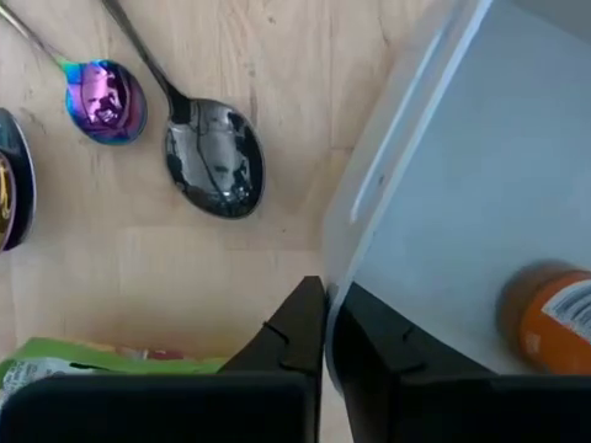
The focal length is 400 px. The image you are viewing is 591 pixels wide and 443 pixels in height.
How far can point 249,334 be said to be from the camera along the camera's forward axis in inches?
7.04

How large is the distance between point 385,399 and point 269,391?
3.4cm

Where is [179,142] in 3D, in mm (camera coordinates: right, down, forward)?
(-46, -32, 157)

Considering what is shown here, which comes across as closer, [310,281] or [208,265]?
[310,281]

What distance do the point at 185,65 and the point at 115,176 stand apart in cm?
5.6

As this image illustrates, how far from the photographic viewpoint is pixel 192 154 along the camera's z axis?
0.512 feet

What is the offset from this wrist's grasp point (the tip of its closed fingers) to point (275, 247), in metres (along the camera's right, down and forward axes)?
(-0.017, -0.007, 0.066)

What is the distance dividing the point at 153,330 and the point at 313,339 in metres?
0.13

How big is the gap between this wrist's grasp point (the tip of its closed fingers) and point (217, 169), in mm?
71

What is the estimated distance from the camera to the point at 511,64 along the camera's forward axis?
0.16 metres

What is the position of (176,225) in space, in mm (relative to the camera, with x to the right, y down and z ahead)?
(-52, 2, 172)

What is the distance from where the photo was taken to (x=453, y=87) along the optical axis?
16.2 centimetres

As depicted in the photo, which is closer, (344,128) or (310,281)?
(310,281)

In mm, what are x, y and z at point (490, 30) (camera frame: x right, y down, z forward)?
(78, -77, 161)

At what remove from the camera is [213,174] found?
0.15 m

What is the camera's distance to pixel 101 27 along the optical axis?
0.16m

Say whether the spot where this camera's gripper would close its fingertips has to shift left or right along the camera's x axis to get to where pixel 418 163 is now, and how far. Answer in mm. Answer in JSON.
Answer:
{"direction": "right", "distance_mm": 42}

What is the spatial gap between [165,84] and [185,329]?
106 millimetres

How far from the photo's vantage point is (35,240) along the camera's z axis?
16.9 cm

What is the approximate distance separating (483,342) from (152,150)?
0.541 ft

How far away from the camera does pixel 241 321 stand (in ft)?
0.58

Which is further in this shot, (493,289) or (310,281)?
(493,289)

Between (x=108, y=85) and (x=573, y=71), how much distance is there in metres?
0.18

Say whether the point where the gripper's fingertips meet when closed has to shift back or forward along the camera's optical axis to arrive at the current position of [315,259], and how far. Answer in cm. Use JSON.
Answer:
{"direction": "forward", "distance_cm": 6.7}

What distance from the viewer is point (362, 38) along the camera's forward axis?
0.17 m
